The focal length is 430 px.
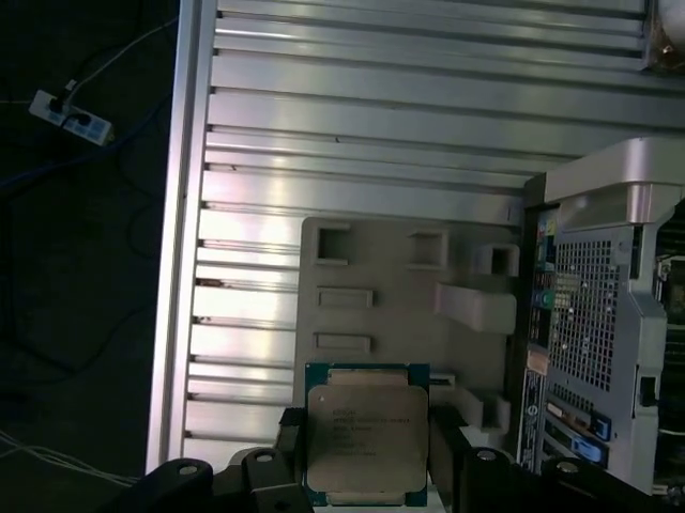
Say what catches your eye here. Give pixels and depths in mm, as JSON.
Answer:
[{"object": "open computer case", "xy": [599, 322], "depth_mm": 319}, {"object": "cpu", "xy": [366, 429], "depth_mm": 149}, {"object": "counter", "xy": [375, 140], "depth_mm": 443}, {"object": "grey fixture", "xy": [396, 290], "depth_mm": 434}]

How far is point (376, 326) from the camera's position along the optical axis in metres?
0.434

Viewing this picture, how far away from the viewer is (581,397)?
334 mm

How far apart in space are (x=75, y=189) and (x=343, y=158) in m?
1.126

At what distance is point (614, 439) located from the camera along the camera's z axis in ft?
0.953

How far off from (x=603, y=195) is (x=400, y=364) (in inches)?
9.93

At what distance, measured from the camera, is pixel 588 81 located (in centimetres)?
44.6

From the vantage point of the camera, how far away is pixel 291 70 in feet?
1.437

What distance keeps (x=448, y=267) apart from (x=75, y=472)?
137.9 centimetres

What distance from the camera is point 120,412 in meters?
1.253

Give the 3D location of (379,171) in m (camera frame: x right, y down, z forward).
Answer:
(0.040, -0.095, 0.441)

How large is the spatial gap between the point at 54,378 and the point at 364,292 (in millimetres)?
1245

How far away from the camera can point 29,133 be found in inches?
48.74

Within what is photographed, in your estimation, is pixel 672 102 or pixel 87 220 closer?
pixel 672 102

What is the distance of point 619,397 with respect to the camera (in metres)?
0.291

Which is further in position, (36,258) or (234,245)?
(36,258)

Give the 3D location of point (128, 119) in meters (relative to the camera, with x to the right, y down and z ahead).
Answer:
(-0.630, -0.428, 1.251)
